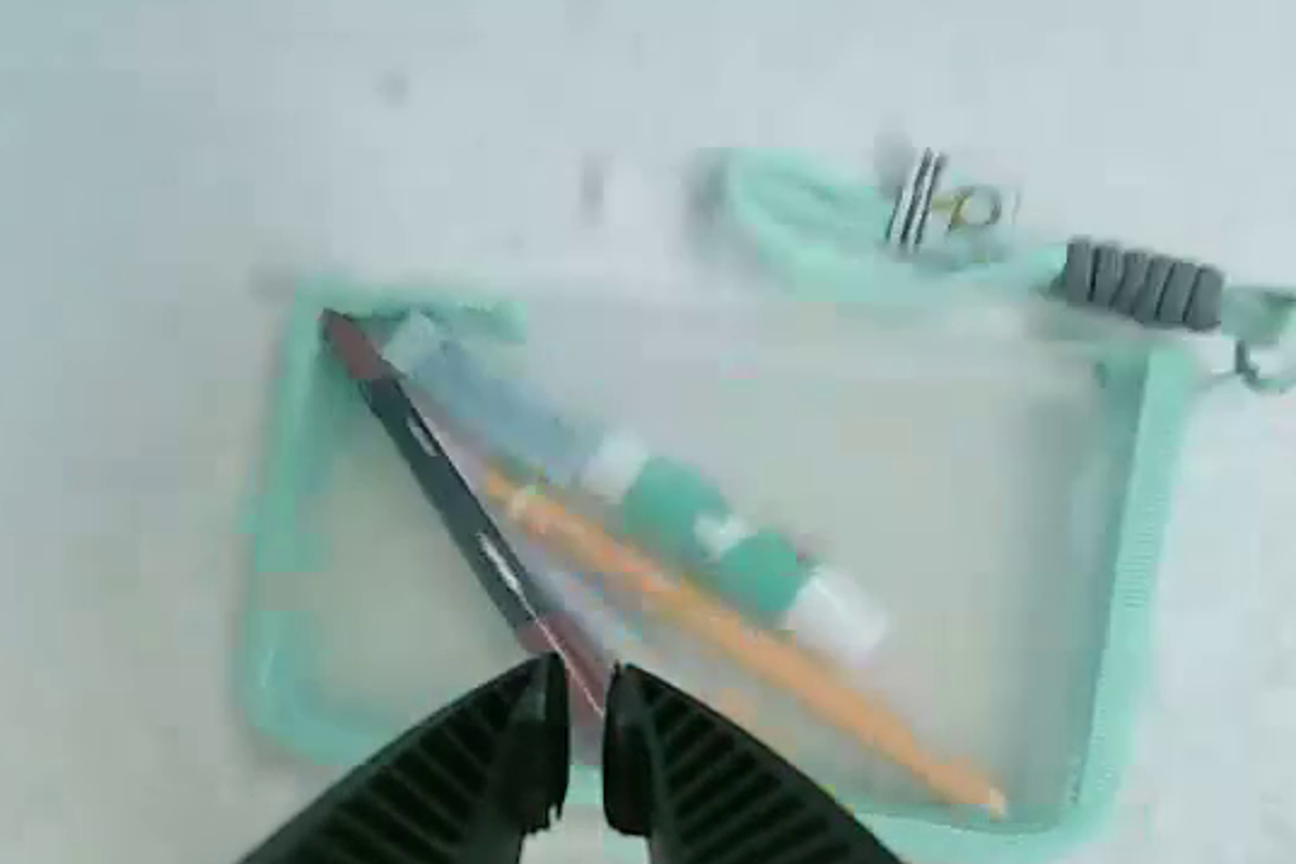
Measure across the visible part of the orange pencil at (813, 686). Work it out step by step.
Real span: about 15.9 cm
Edges: (483, 475), (1005, 809)
Span in pixels = sqrt((1005 - 483)^2 + (809 - 475)^2) = 620 px
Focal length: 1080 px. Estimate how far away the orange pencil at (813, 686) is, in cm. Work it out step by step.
Depth = focal length * real span / span in pixels = 1080 * 15.9 / 620 = 27.7 cm
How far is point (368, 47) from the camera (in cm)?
30.9
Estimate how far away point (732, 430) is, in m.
0.286
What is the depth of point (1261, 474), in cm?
26.9
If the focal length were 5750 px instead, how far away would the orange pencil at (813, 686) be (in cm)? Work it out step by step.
Depth = focal length * real span / span in pixels = 5750 * 15.9 / 620 = 147.5 cm
